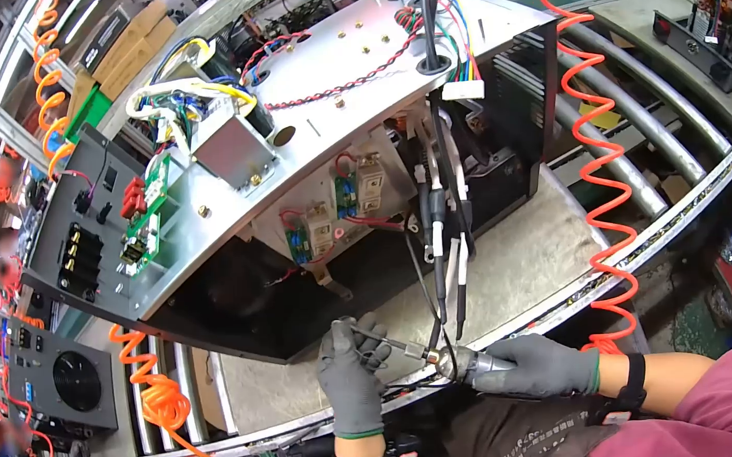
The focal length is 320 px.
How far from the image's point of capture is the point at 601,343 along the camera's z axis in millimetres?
331

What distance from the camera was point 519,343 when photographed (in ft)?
1.068

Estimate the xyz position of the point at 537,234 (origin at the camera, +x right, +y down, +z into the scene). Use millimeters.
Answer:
(253, 8, 426)

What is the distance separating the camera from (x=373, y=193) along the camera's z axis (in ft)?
1.236

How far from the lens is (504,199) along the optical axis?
46.4cm

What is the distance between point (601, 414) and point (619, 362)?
0.074 m

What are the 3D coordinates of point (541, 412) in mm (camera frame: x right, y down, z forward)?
(271, 292, 388)

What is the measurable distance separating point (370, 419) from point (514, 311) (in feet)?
0.786

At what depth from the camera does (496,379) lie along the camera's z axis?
0.289 meters

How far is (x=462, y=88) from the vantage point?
221 millimetres

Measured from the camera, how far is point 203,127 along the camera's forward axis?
22.7cm

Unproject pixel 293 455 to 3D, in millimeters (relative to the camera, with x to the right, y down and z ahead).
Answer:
(-118, 334, 379)

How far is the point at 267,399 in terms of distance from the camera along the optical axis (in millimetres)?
486

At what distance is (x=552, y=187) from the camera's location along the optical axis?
17.55 inches
